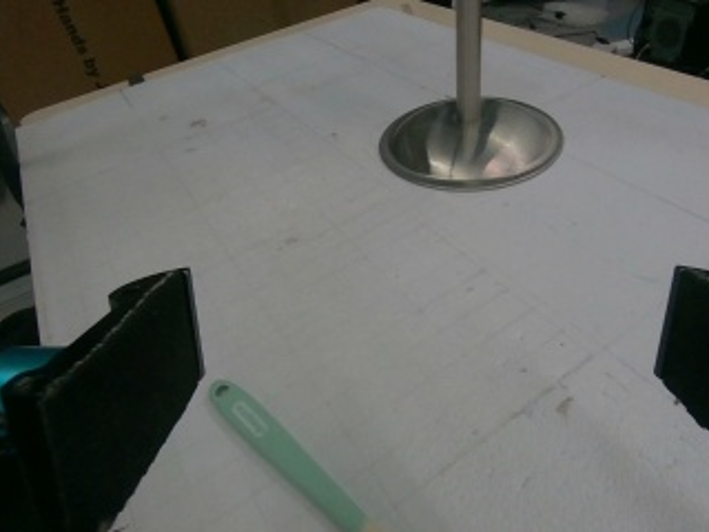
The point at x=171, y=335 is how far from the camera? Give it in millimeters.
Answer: 82
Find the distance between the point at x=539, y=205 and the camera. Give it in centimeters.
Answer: 31.8
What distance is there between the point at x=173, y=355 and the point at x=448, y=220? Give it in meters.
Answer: 0.261
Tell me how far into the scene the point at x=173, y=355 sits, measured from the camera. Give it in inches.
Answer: 3.2
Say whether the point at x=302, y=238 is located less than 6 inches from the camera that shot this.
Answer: No
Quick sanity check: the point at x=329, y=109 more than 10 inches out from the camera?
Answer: Yes
